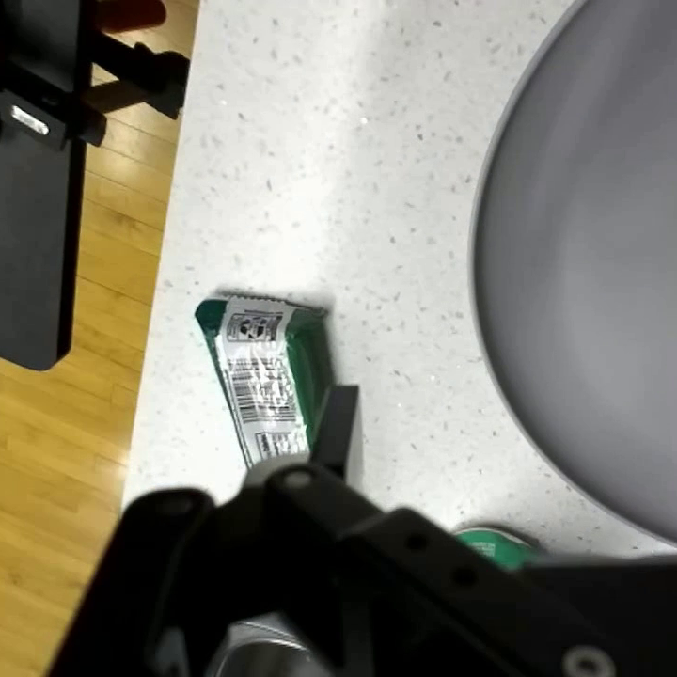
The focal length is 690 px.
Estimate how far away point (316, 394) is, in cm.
31.1
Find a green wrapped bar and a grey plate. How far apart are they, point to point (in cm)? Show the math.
Green wrapped bar: pixel (259, 376), depth ≈ 29.4 cm
Grey plate: pixel (654, 235), depth ≈ 25.1 cm
Difference across the image ≈ 16.3 cm
Depth difference = 29.4 − 25.1 = 4.3 cm
Total distance = √(difference across the image² + depth difference²) = √(16.3² + 4.3²) = 16.9 cm
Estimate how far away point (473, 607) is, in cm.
8.1
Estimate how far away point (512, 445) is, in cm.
31.0
